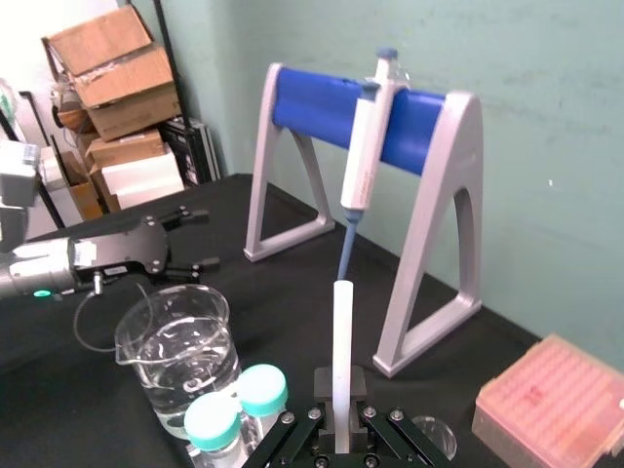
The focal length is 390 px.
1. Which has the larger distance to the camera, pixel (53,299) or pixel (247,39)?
Looks like pixel (247,39).
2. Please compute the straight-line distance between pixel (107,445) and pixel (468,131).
I'd say 42.7 centimetres.
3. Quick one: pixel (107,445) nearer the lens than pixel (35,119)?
yes
